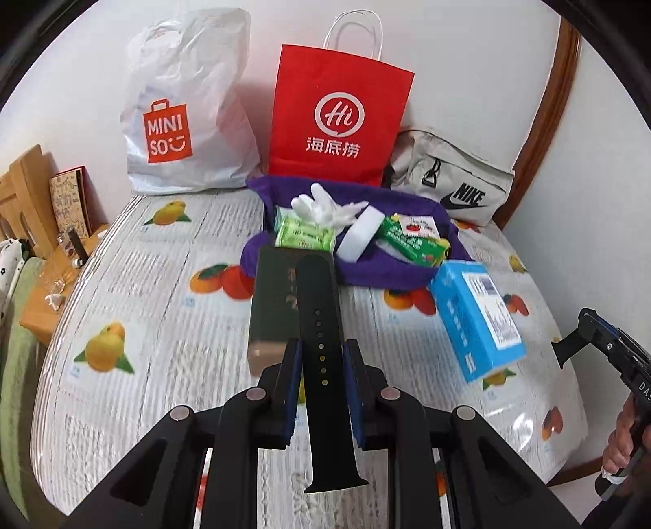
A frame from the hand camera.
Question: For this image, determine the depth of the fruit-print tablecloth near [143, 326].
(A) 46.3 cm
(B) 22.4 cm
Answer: (B)

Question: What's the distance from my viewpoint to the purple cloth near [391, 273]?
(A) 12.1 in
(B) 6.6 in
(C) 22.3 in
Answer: (A)

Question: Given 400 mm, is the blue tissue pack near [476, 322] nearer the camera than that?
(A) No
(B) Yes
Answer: (B)

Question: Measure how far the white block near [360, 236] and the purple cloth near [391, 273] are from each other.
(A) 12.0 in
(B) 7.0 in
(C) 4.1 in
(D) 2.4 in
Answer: (D)

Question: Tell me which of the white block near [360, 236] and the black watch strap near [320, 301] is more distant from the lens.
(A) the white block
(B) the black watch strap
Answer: (A)

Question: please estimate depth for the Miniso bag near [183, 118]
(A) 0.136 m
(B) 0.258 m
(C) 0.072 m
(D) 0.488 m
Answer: (B)

